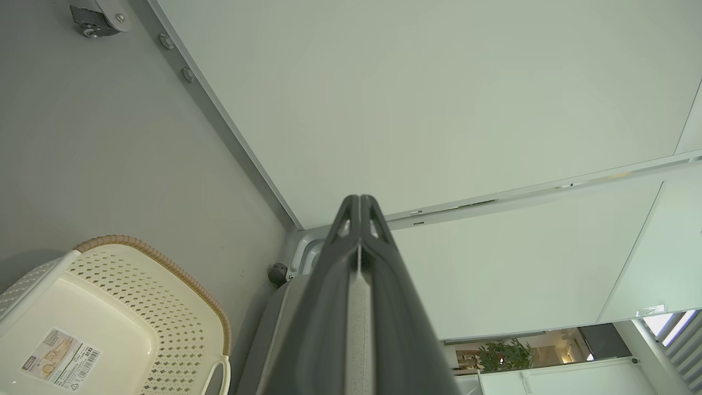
Query: Find the distance between pixel 364,61 and the camera. Reply in plain English.
Result: Pixel 364,61 sits about 58.4 centimetres away.
Query: I want to know how far pixel 550,165 is from the camera. Reply in plain English.
Result: Its depth is about 72.2 centimetres.
Query: Estimate the true distance between pixel 570,118 and pixel 119,240. Reply in plain English.
Result: Roughly 89.3 centimetres in a straight line.
Query: What distance separates pixel 119,240 from the camera? Reply in plain English.
Result: Looks like 30.7 centimetres.
Query: What is the depth value of pixel 353,61? Reply in plain English.
Result: Close to 58.5 centimetres.
Query: Which is further off, pixel 120,46 or pixel 63,205? Reply in plain English.
Result: Looks like pixel 120,46.
Query: Compute the depth of pixel 570,118 in camera coordinates. Reply in plain English.
Result: 63.1 centimetres, roughly.
Query: How far would I have to move to get from pixel 364,61 to pixel 63,205 in a straight line? Reply in plain English.
Result: It comes to 58.6 centimetres.
